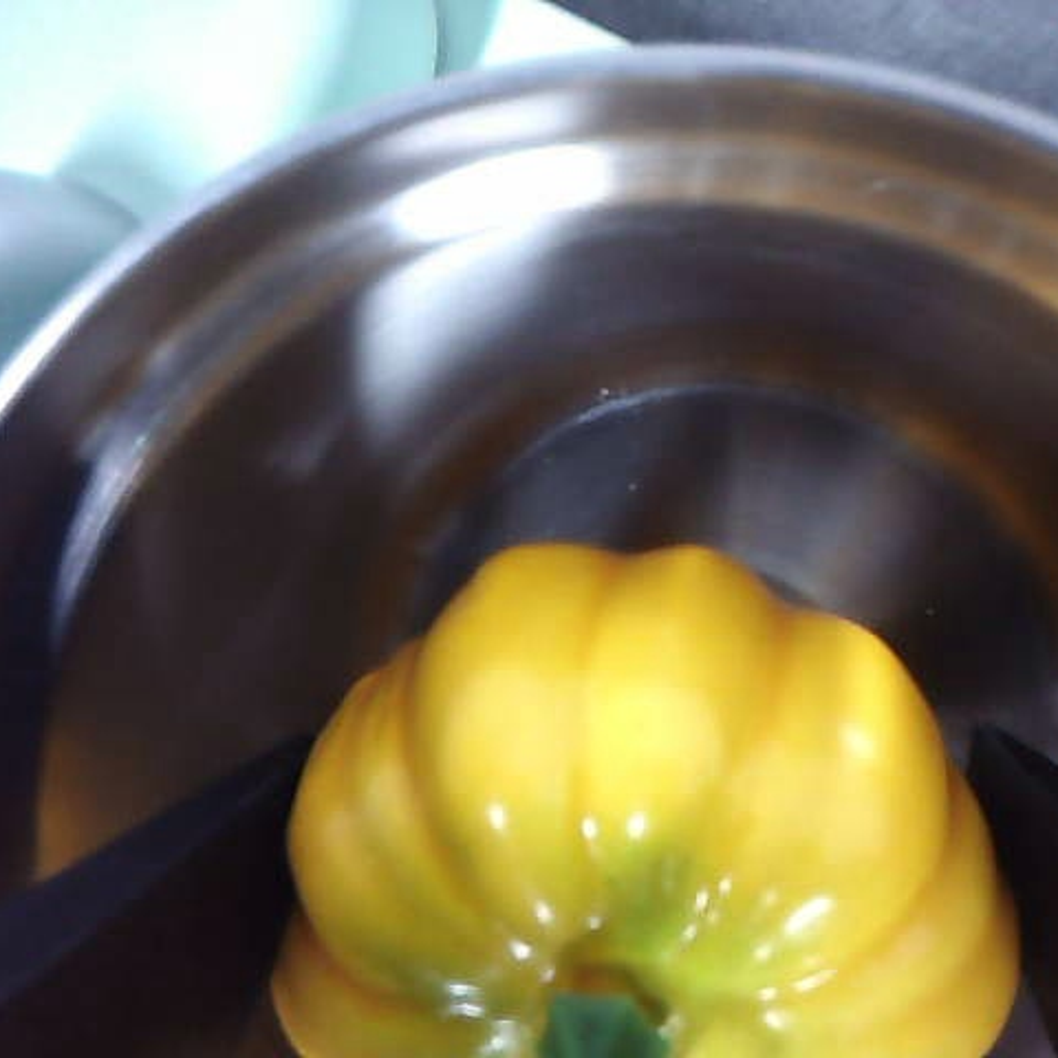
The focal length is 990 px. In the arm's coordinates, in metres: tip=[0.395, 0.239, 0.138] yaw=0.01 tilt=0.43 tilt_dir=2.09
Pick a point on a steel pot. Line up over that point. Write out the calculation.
Steel pot: pixel (646, 243)
Spot straight below the gripper: (651, 764)
Offset right in the picture ≈ -0.001 m
Offset up in the picture ≈ 0.065 m
Picture right, in the arm's axes = (cos(yaw), sin(yaw)) = (cos(0.01), sin(0.01)) = (1.000, 0.010)
Picture up, in the arm's axes = (-sin(yaw), cos(yaw)) = (-0.010, 1.000)
Move = offset right * picture right + offset up * picture up = -0.001 * (1.000, 0.010) + 0.065 * (-0.010, 1.000) = (-0.002, 0.065) m
Goal = tip + move = (0.395, 0.239) + (-0.002, 0.065) = (0.393, 0.304) m
Distance to move = sqrt((-0.002)^2 + 0.065^2) = 0.065 m
Lined up before the move (within 0.02 m)? 0.065 >= 0.02, so no
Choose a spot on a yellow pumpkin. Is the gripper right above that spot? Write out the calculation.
Yellow pumpkin: pixel (646, 818)
Spot straight below the gripper: (651, 764)
Offset right in the picture ≈ 0.007 m
Offset up in the picture ≈ 0.005 m (measured parallel to the ground, though from here the point appears below the landing spot)
Picture right, in the arm's axes = (cos(yaw), sin(yaw)) = (cos(0.01), sin(0.01)) = (1.000, 0.010)
Picture up, in the arm's axes = (-sin(yaw), cos(yaw)) = (-0.010, 1.000)
Move = offset right * picture right + offset up * picture up = 0.007 * (1.000, 0.010) + 0.005 * (-0.010, 1.000) = (0.007, 0.005) m
Goal = tip + move = (0.395, 0.239) + (0.007, 0.005) = (0.402, 0.244) m
Distance to move = sqrt(0.007^2 + 0.005^2) = 0.009 m
Lined up (within 0.02 m)? 0.009 < 0.02, so yes
